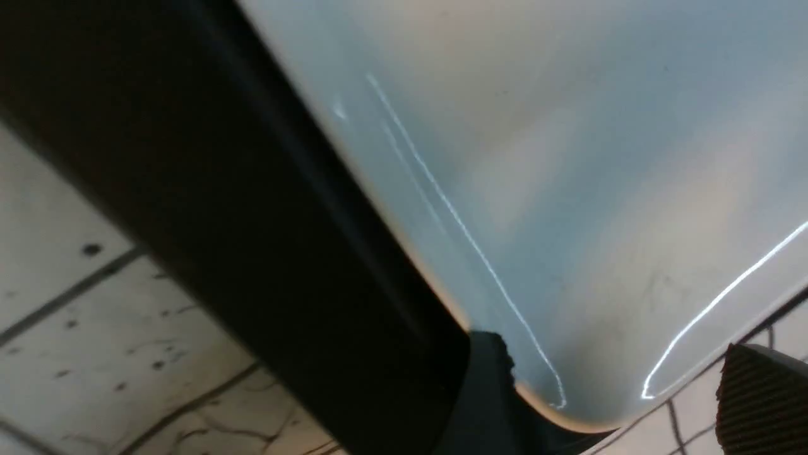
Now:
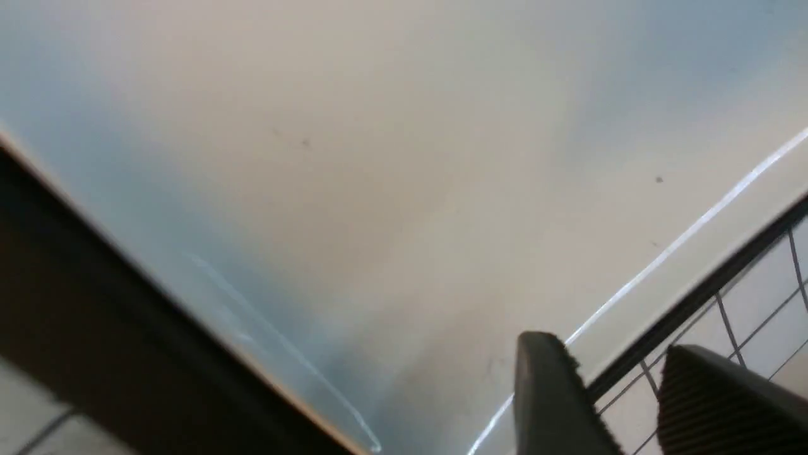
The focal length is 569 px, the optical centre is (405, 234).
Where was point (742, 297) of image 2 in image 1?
out of view
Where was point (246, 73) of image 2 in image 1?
out of view
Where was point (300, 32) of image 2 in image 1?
out of view
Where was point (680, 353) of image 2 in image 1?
on the gripper
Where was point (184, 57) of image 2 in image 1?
out of view
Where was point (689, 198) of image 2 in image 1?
out of view
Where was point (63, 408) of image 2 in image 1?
[137, 249]
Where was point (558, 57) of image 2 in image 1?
out of view
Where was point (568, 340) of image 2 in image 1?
[721, 256]
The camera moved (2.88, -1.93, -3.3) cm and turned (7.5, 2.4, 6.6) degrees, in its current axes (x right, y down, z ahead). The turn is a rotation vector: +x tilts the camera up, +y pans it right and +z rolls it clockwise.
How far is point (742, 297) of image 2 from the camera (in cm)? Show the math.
In image 1: out of view, so can't triangulate
Depth by eye ≈ 25.0 cm
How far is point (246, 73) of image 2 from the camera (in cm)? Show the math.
In image 1: out of view, so can't triangulate
Depth by eye ≈ 12.4 cm
